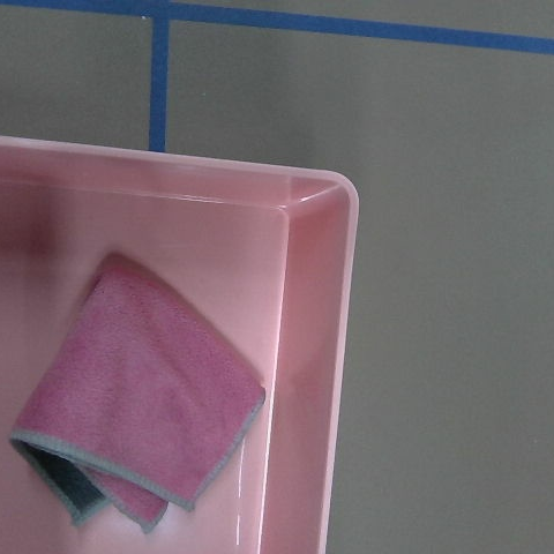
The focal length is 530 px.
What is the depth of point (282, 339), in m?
0.347
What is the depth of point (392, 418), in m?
0.367
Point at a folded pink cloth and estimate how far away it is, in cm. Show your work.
Position in the image: (140, 399)
Edges: (69, 512), (198, 314)
Apparent size = sqrt((198 - 69)^2 + (512 - 314)^2) = 236 px
Actual size: about 14.4 cm
Depth = focal length * actual size / apparent size = 530 * 14.4 / 236 = 32.3 cm
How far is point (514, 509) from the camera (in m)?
0.383
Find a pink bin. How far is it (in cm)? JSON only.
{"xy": [315, 346], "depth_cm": 28.3}
